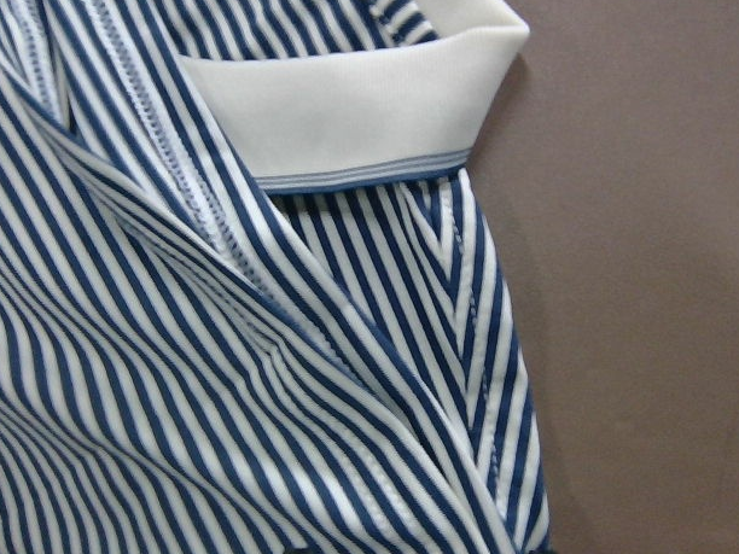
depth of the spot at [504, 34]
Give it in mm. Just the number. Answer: 151
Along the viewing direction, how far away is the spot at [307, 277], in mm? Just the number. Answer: 156
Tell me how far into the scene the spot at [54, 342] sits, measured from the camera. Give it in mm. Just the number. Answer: 179
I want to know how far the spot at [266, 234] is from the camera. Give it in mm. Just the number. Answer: 158
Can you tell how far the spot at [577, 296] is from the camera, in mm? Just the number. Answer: 152
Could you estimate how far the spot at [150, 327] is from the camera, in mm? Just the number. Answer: 166
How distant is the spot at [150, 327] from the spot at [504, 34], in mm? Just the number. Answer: 131
